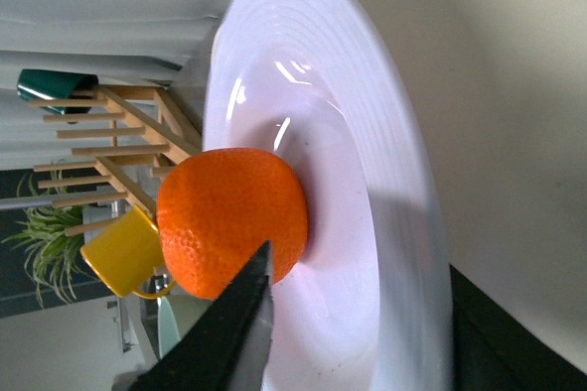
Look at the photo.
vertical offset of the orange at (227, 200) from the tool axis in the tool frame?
Down by 1.1 in.
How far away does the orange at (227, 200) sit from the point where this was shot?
Around 6.6 in.
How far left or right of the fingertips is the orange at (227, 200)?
Left by 1.6 in.
